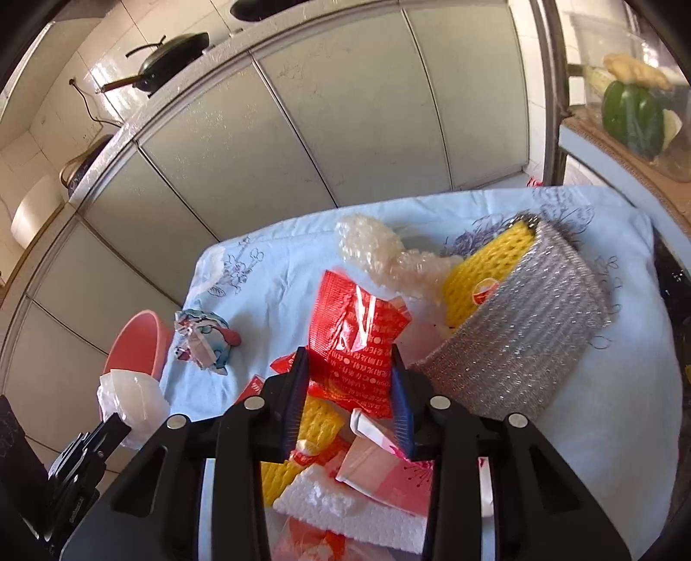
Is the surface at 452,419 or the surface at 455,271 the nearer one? The surface at 452,419
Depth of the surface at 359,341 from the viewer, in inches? 4.1 in
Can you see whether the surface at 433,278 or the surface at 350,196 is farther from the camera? The surface at 350,196
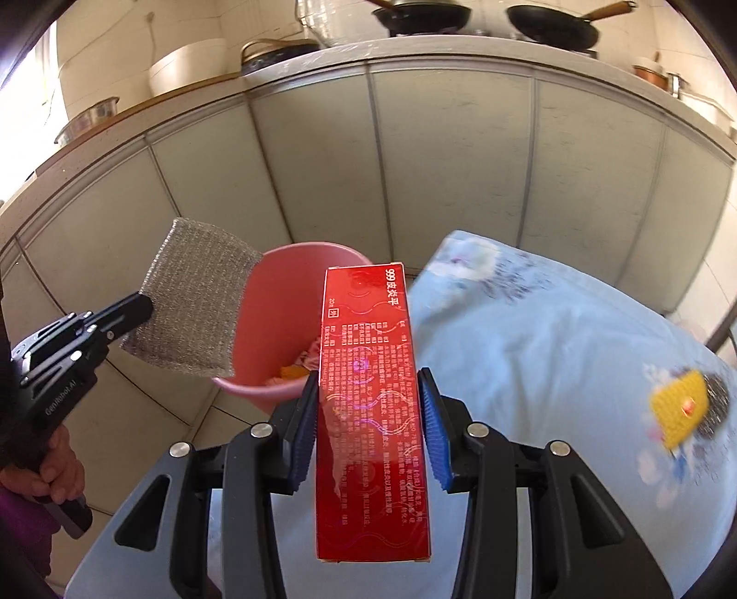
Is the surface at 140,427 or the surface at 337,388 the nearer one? The surface at 337,388
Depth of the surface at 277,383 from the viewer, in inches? 17.2 in
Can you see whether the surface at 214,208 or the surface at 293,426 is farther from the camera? The surface at 214,208
